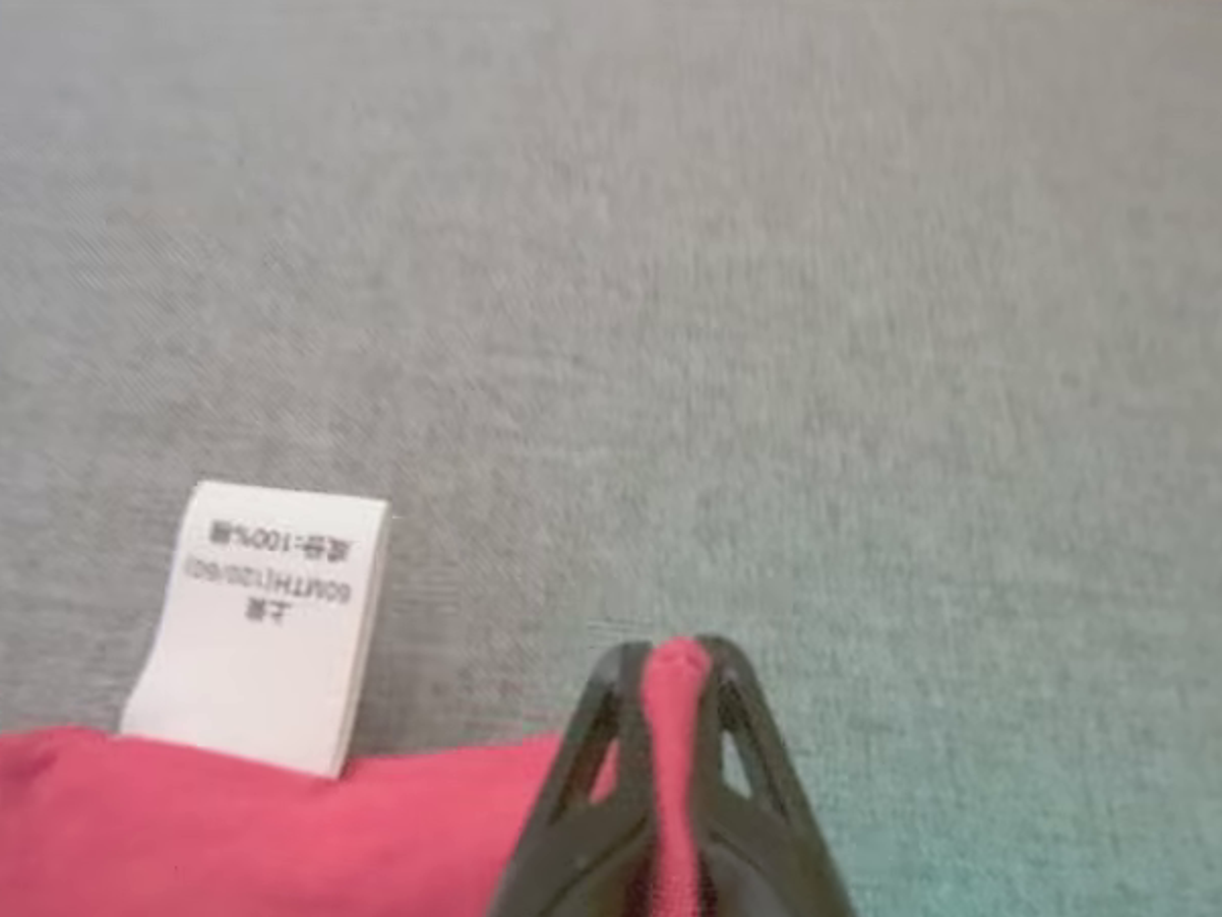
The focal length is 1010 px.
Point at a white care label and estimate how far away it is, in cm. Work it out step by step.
Pixel: (261, 627)
Opposite edges: (230, 753), (285, 490)
Size in pixels = √((285 - 230)² + (753 - 490)²) = 269 px
Actual size ≈ 3.1 cm
Depth = focal length · actual size / size in pixels = 1010 · 3.1 / 269 = 11.6 cm
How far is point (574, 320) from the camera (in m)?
0.166
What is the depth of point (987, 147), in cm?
20.1
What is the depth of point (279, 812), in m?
0.112
